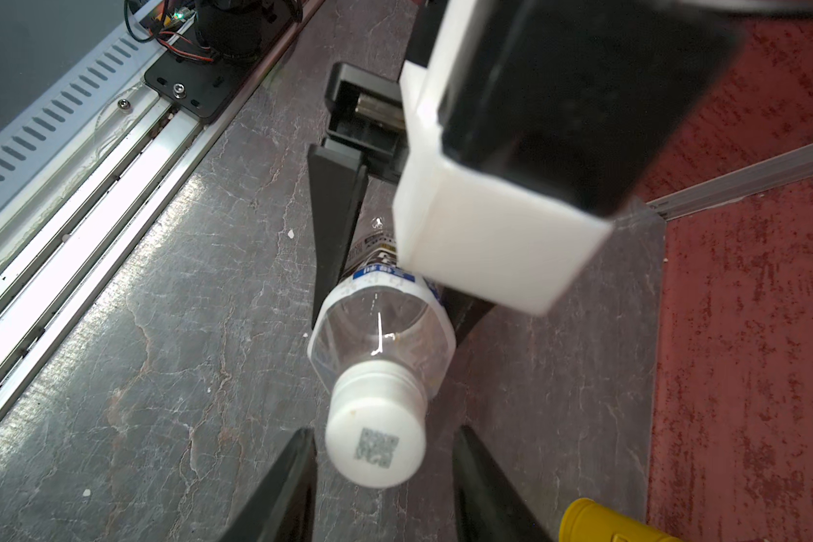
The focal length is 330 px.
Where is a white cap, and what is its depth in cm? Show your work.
Position in the image: (375, 432)
Endpoints: (327, 422), (424, 425)
Size in the image = √((424 - 327)² + (425 - 422)²) = 97 px
Actual size ≈ 2.7 cm
Distance = focal length × actual size / size in the image = 330 × 2.7 / 97 = 9.2 cm
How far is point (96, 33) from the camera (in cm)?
32.5
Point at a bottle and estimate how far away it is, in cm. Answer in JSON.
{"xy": [358, 369], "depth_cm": 10.0}
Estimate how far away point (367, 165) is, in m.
0.135
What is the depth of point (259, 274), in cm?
33.6
